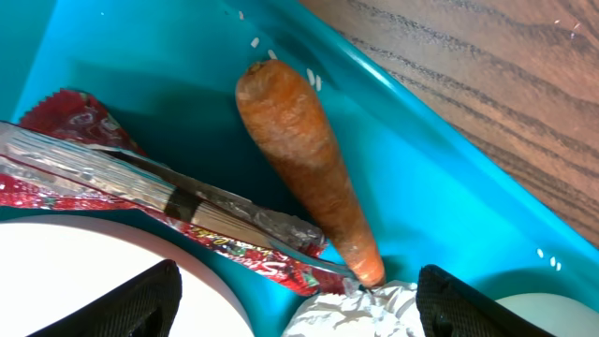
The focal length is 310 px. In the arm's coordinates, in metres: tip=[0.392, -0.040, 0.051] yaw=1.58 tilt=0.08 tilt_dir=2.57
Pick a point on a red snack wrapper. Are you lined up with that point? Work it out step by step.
Red snack wrapper: pixel (258, 237)
Going straight down, the gripper lands at: (295, 231)
Error right in the picture ≈ -0.013 m
Error up in the picture ≈ 0.007 m
Picture right, in the arm's axes = (cos(yaw), sin(yaw)) = (cos(1.58), sin(1.58)) = (-0.009, 1.000)
Picture up, in the arm's axes = (-sin(yaw), cos(yaw)) = (-1.000, -0.009)
Move = error right × picture right + error up × picture up = -0.013 × (-0.009, 1.000) + 0.007 × (-1.000, -0.009) = (-0.007, -0.013) m
New position = tip + move = (0.392, -0.040) + (-0.007, -0.013) = (0.385, -0.053) m
Distance to move = √((-0.007)² + (-0.013)²) = 0.015 m
Lined up (within 0.02 m)? 0.015 < 0.02, so yes
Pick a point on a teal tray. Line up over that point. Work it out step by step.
Teal tray: pixel (159, 54)
Going straight down, the gripper lands at: (295, 231)
Error right in the picture ≈ -0.053 m
Error up in the picture ≈ 0.063 m
Picture right, in the arm's axes = (cos(yaw), sin(yaw)) = (cos(1.58), sin(1.58)) = (-0.009, 1.000)
Picture up, in the arm's axes = (-sin(yaw), cos(yaw)) = (-1.000, -0.009)
Move = error right × picture right + error up × picture up = -0.053 × (-0.009, 1.000) + 0.063 × (-1.000, -0.009) = (-0.063, -0.054) m
New position = tip + move = (0.392, -0.040) + (-0.063, -0.054) = (0.329, -0.094) m
Distance to move = √((-0.063)² + (-0.054)²) = 0.083 m
Lined up before moving (within 0.02 m)? 0.083 ≥ 0.02, so no
